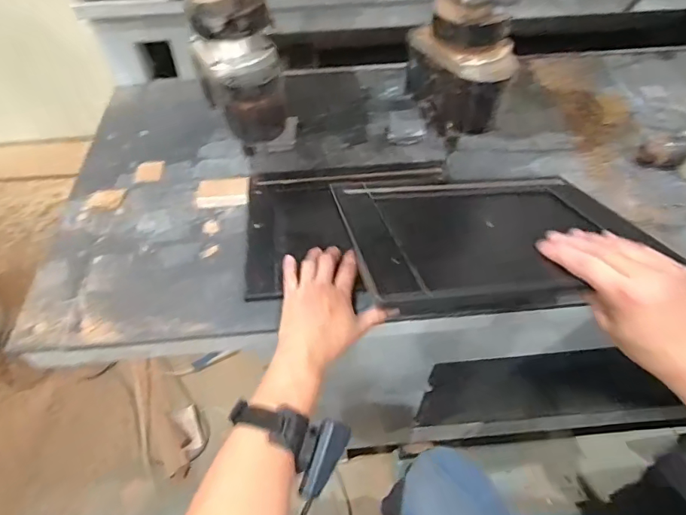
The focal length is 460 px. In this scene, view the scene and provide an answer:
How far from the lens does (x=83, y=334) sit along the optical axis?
0.52 meters

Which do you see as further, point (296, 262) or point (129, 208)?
point (129, 208)

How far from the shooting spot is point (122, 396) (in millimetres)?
1226

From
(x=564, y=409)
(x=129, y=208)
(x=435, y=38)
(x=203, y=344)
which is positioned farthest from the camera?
(x=564, y=409)

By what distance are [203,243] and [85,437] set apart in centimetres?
89.6

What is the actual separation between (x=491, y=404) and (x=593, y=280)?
80.9 centimetres

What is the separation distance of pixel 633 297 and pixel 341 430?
0.914ft

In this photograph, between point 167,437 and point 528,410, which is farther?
point 167,437

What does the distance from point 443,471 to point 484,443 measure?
0.52m

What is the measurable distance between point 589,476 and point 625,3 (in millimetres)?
1024

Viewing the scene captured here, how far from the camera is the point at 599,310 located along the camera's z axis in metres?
0.38

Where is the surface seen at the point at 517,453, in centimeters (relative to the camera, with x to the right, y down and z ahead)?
(41.7, 46.9, 109.0)

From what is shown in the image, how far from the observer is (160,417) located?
3.960 ft

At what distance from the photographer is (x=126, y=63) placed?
0.81m

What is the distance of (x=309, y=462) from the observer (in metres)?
0.42

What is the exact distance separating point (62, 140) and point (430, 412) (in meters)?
1.58

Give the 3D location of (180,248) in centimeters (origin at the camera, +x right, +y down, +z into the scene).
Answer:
(-21.2, -1.2, 59.5)

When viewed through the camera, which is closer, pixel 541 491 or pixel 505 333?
pixel 505 333

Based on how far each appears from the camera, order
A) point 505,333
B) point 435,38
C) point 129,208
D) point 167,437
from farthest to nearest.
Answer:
point 167,437, point 505,333, point 129,208, point 435,38

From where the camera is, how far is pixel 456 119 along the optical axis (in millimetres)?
546

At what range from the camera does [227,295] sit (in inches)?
21.58

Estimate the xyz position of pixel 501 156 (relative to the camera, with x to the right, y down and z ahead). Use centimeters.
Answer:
(23.5, -15.1, 68.3)

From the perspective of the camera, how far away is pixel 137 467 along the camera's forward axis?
115.0cm
